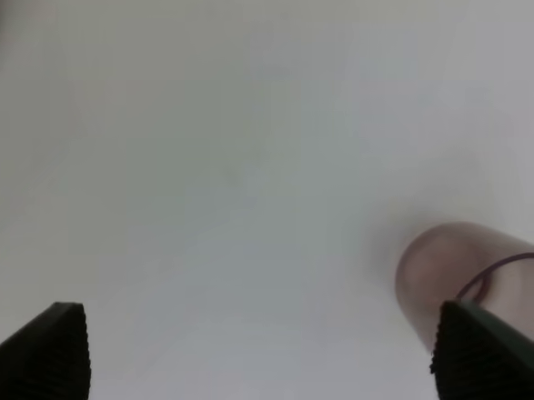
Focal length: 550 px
**Question:** Horizontal alignment with the small pink bottle requires moving which way, left or right? Answer in a sentence.
**Answer:** Compared with the jaws, the small pink bottle is off to the right.

**Question:** How far must the jaws travel forward to reach the level of the small pink bottle? Answer in a sentence.
**Answer:** The approach-axis offset between the TCP and the small pink bottle is 0.136 m.

